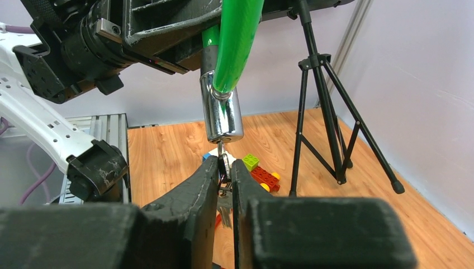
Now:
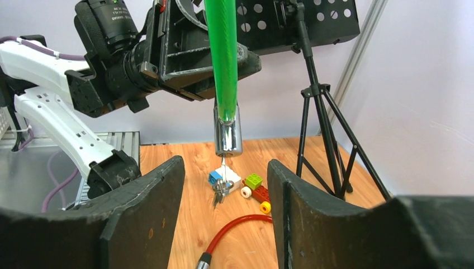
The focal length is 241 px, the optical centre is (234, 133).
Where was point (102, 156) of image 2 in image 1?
[81, 148]
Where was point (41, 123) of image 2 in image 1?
[5, 114]
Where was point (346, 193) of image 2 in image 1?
[347, 169]
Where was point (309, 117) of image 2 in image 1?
[307, 91]
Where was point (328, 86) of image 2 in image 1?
[328, 56]
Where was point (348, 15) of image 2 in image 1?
out of view
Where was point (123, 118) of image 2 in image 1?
[106, 99]
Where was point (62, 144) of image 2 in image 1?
[34, 137]
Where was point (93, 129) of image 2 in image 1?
[75, 114]
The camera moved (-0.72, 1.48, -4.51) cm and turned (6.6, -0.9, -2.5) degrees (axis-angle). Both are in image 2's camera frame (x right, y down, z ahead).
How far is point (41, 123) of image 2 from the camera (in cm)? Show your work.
Same point in image 1: (5, 114)
Lens distortion: small
With the camera's turn undone = (5, 114) rotated by (-6.6, 0.9, 2.5) degrees = (14, 132)
Disparity in x = 14 - 41 = -27 px
Pixels from centre = 14 - 234 = -220 px
Depth = (focal length * move right - pixels from centre * move ahead) / disparity = (241 * (-0.72) - (-220) * (-4.51)) / (-27) = (-173.52 - 992.2) / (-27) = -1165.72 / (-27) = 43.2 cm
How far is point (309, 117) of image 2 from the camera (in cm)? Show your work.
Same point in image 1: (307, 91)
Lens distortion: small
With the camera's turn undone = (307, 91) rotated by (-6.6, 0.9, 2.5) degrees = (311, 122)
Disparity in y = 122 - 117 = 5 px, too small to triangulate
Depth by eye: about 94.1 cm
